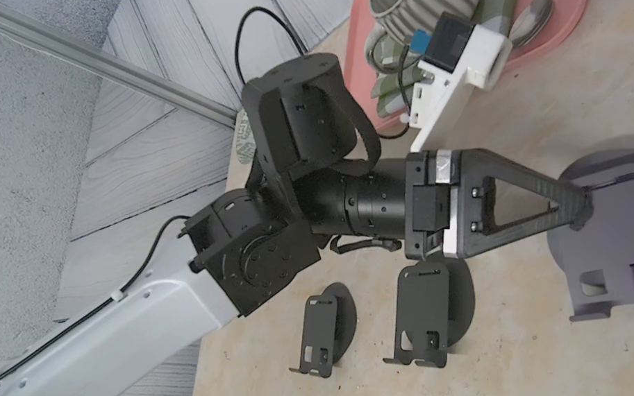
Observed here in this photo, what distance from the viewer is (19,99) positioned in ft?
2.610

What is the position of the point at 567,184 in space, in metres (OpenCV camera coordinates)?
(0.155, -0.007, 0.280)

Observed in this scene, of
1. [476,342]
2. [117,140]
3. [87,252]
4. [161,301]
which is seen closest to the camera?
[161,301]

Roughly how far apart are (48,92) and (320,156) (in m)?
0.680

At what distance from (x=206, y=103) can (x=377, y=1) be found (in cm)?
54.7

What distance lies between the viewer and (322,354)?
485 millimetres

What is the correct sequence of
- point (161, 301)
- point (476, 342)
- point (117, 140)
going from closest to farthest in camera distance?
point (161, 301) → point (476, 342) → point (117, 140)

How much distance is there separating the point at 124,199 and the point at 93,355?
1.859 ft

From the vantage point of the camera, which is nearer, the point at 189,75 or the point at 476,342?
the point at 476,342

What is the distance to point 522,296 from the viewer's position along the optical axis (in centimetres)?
33.0

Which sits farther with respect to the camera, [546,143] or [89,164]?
[89,164]

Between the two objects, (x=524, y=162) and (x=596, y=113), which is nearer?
(x=596, y=113)

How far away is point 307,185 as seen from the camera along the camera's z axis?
1.090 feet

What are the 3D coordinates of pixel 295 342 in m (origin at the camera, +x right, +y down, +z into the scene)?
(-0.024, 0.166, 0.557)

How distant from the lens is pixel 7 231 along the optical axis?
0.747 m

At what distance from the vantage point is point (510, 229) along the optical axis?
0.282m

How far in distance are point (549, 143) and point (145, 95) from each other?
73.9cm

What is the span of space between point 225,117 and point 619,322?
31.47 inches

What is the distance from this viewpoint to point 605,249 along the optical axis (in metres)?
0.278

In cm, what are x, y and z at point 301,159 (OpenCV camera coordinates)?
(-1.0, -2.2, 32.0)

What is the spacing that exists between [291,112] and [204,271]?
11.4cm

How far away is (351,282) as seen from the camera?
50.1 centimetres

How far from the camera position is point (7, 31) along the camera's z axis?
0.783 metres
